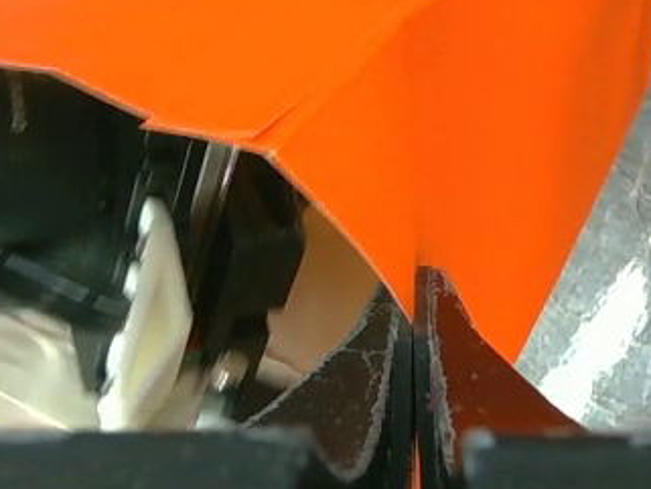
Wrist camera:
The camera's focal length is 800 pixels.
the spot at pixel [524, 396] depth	8 centimeters
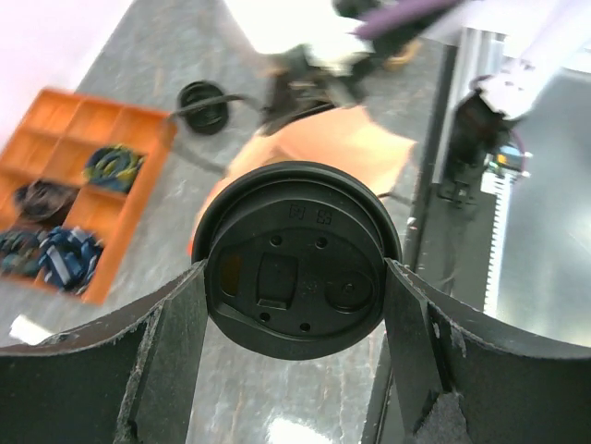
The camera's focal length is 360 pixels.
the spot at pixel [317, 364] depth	54 centimeters
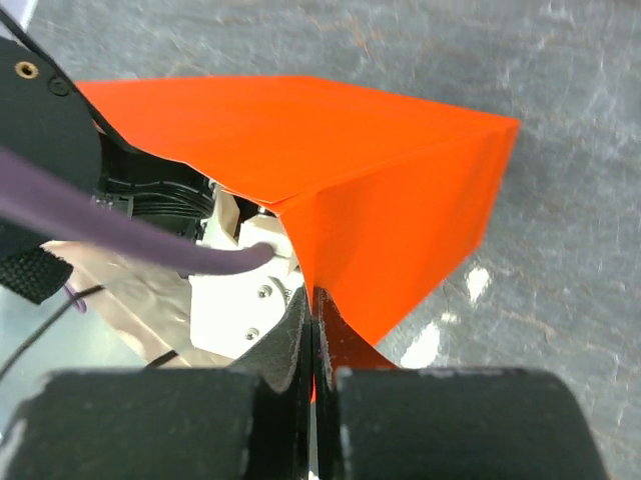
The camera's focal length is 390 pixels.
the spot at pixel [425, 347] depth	41 centimeters
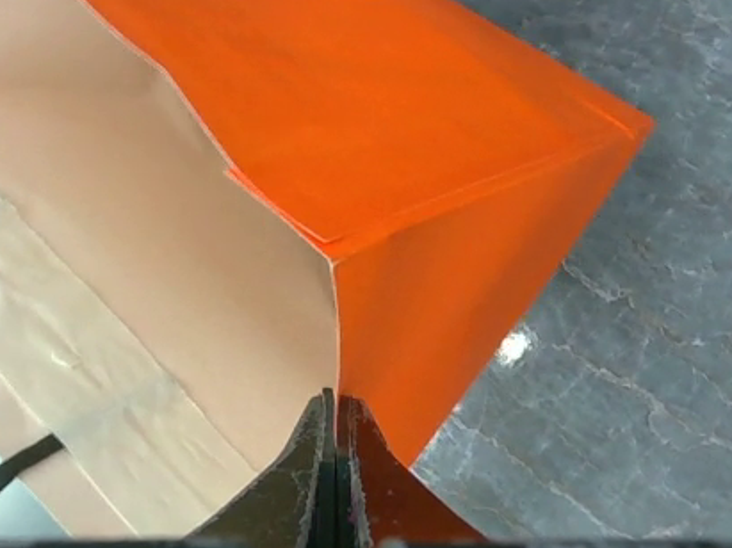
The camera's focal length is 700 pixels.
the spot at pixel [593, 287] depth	39 centimeters
